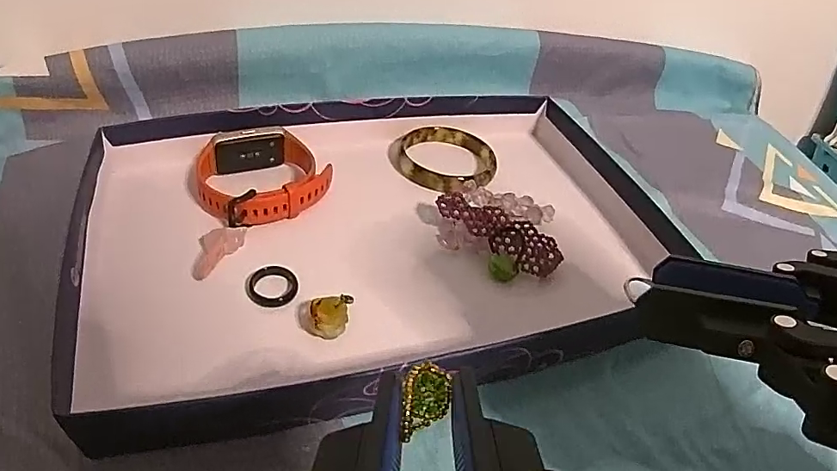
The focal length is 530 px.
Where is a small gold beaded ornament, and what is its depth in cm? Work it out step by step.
Location: (425, 381)
Endpoints: (426, 426), (427, 362)
Apparent size = sqrt((427 - 426)^2 + (426 - 362)^2) = 64 px
Actual size: about 1.6 cm
Distance = focal length * actual size / apparent size = 530 * 1.6 / 64 = 13.2 cm
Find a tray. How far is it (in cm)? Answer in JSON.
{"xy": [162, 358], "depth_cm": 19.3}
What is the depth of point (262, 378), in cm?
19.7
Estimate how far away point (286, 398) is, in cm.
16.8
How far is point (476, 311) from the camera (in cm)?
24.2
